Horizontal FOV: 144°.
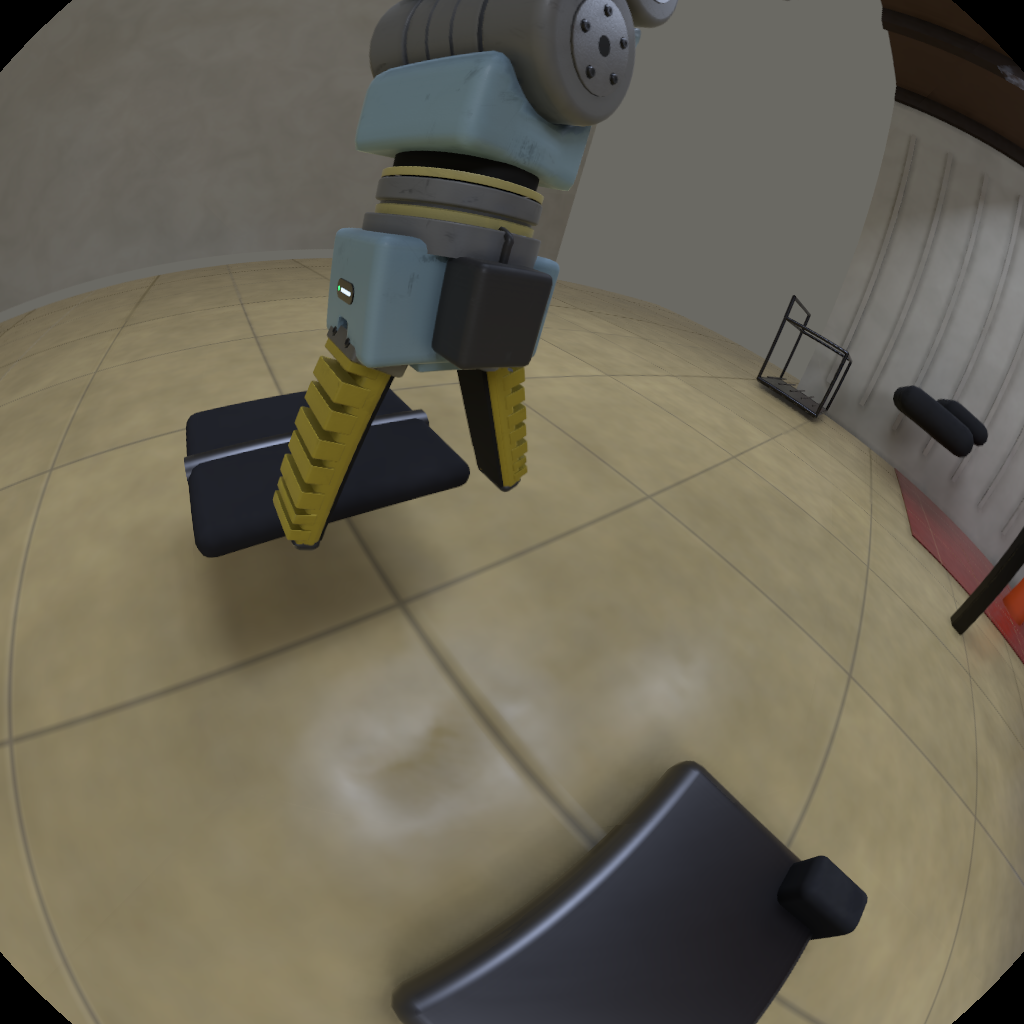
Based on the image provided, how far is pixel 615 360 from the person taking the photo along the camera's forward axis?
1.489m

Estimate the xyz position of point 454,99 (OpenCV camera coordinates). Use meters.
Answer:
(-0.016, -0.117, 0.072)

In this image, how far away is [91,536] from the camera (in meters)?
0.335

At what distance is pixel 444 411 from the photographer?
31.16 inches

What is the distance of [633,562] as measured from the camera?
1.873 feet

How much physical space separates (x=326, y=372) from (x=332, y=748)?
305 millimetres

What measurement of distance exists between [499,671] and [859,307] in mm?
3553

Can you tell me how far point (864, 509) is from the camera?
110.9 cm

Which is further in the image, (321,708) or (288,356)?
(288,356)

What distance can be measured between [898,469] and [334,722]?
12.106 feet

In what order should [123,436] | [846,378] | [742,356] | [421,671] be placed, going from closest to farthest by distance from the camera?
[421,671]
[123,436]
[846,378]
[742,356]

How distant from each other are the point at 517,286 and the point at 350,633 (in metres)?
0.367

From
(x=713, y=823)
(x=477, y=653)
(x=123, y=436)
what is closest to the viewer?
(x=713, y=823)

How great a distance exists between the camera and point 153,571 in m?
0.344

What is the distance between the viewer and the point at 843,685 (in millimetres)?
455

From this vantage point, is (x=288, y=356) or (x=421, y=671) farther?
(x=288, y=356)

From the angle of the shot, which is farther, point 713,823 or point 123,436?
point 123,436

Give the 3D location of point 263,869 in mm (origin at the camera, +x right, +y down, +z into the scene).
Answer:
(-190, 273, 182)

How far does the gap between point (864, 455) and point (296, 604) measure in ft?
9.894

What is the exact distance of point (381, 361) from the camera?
4.94 inches

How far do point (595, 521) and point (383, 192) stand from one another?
564mm

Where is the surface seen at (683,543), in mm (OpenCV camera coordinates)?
(287, 53, 639)

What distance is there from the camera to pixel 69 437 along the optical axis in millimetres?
441
